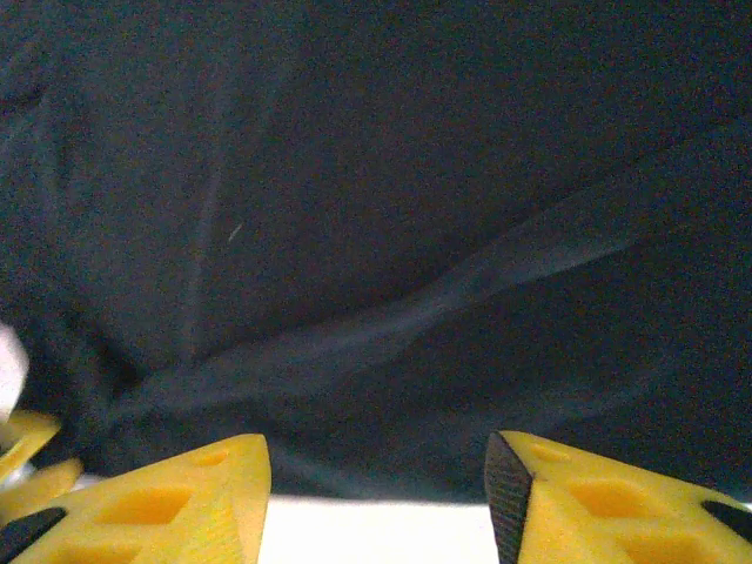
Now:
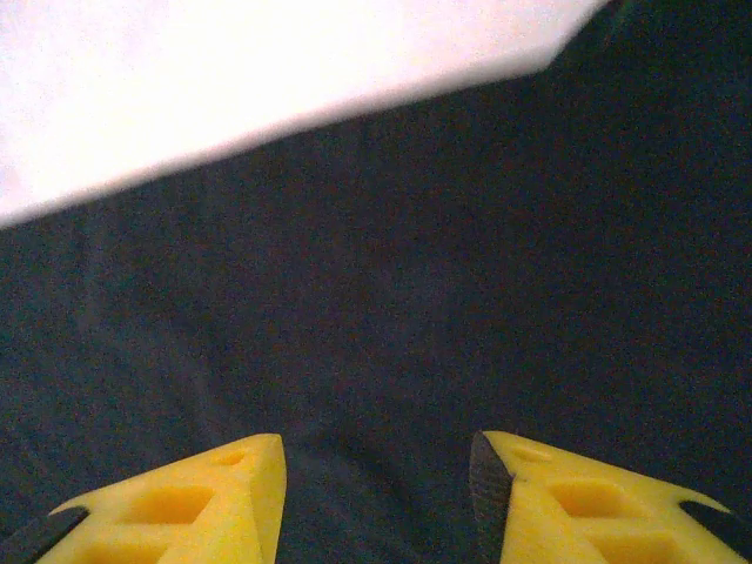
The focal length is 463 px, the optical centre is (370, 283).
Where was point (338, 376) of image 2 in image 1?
[384, 153]
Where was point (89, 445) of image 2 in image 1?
[180, 251]
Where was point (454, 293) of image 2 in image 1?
[485, 58]
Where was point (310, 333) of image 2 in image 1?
[365, 116]
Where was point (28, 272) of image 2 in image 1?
[152, 103]
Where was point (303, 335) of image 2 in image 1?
[359, 119]
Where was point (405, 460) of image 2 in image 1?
[433, 224]
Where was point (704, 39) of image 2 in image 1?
out of view
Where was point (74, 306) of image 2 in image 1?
[183, 126]
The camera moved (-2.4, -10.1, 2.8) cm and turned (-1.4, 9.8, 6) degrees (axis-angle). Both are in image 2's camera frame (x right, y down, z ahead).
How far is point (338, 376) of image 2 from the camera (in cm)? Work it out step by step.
Same point in image 1: (384, 153)
Lens distortion: small
Without the rotation = (384, 153) rotated by (1.4, -9.8, -6) degrees = (290, 142)
Parallax in y = 142 - 376 = -234 px
Pixels from centre = 142 - 283 = -141 px
Depth = (focal length × move down - pixels from centre × move ahead) / parallax = (463 × (-10.1) - (-141) × 2.8) / (-234) = (-4676.3 - (-394.8)) / (-234) = -4281.5 / (-234) = 18.3 cm
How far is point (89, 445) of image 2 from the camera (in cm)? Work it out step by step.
Same point in image 1: (180, 251)
Lens distortion: small
Without the rotation = (180, 251) rotated by (1.4, -9.8, -6) degrees = (76, 262)
Parallax in y = 262 - 445 = -183 px
Pixels from centre = 262 - 283 = -21 px
Depth = (focal length × move down - pixels from centre × move ahead) / parallax = (463 × (-10.1) - (-21) × 2.8) / (-183) = (-4676.3 - (-58.8)) / (-183) = -4617.5 / (-183) = 25.2 cm
